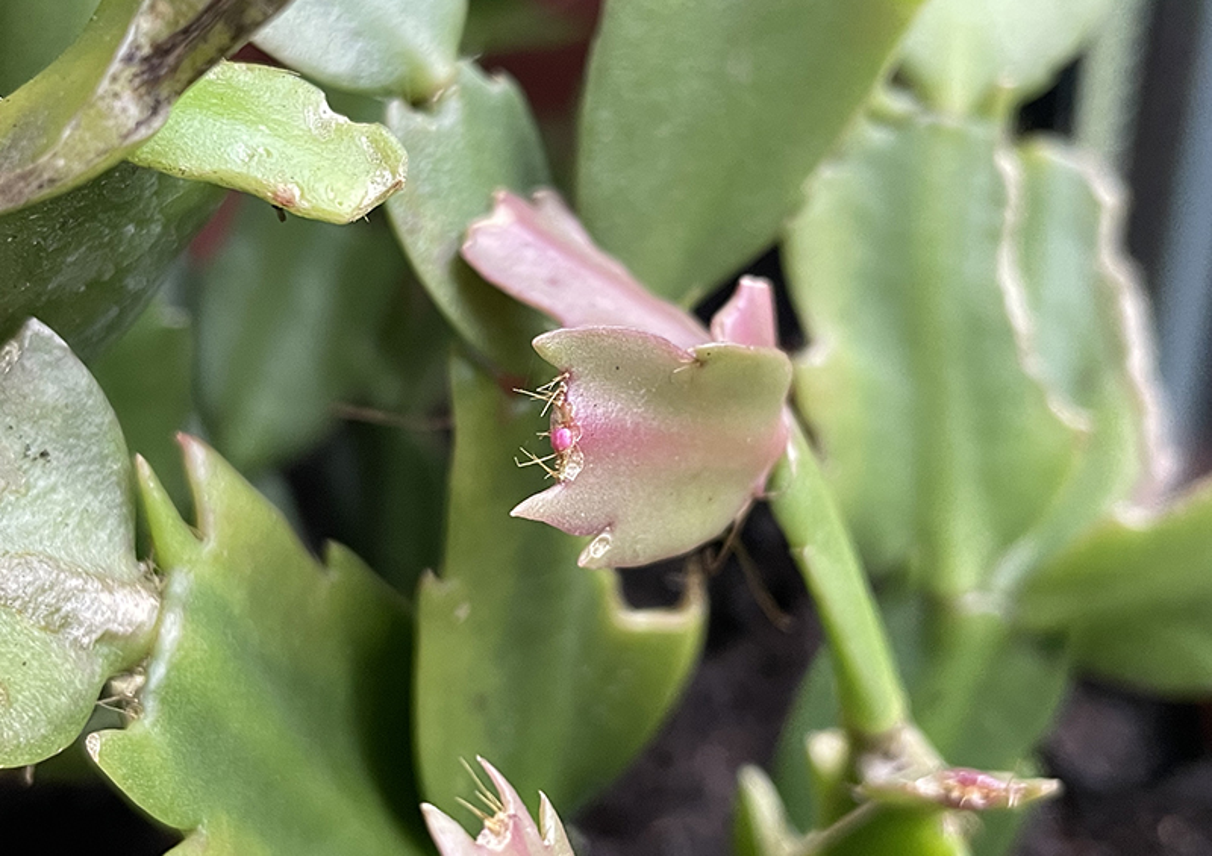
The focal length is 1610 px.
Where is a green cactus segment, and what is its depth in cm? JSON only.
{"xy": [921, 350], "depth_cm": 13.6}
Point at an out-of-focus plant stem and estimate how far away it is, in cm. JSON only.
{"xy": [838, 591], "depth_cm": 10.3}
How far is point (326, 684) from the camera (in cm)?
10.2
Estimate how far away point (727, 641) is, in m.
0.173
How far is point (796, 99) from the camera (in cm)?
10.8
